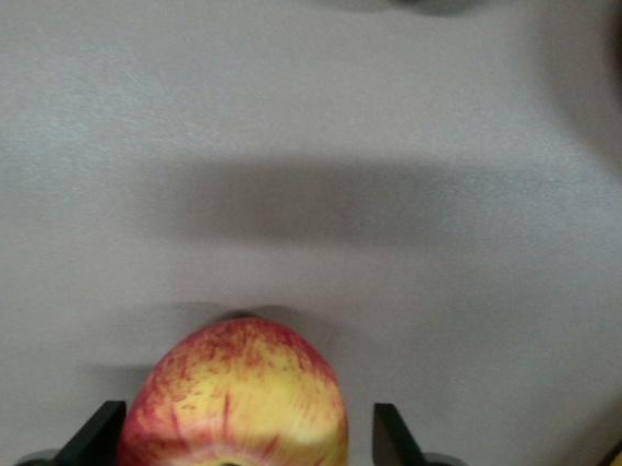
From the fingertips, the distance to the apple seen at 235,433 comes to 0.06 meters.
